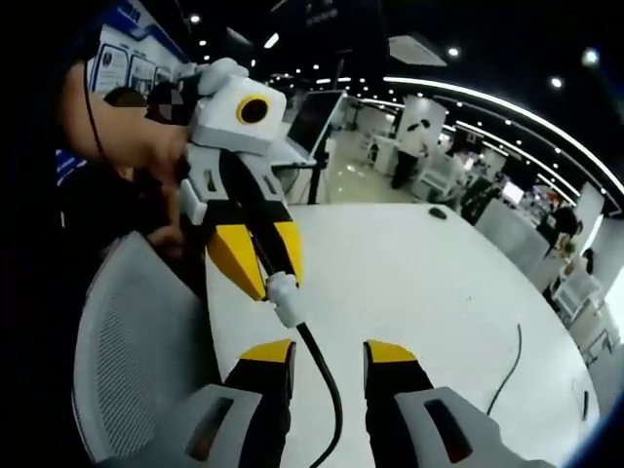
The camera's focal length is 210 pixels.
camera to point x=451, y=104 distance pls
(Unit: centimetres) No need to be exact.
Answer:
Around 386 cm.
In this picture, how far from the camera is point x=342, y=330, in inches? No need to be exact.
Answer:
Estimated at 13 in.
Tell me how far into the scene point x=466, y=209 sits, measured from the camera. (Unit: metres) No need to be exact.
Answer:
2.16 m.
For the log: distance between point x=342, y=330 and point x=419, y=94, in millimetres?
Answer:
Roughly 6332 mm.
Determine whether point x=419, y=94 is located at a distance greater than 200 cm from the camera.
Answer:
Yep
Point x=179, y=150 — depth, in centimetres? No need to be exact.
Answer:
Point x=179, y=150 sits about 14 cm away.
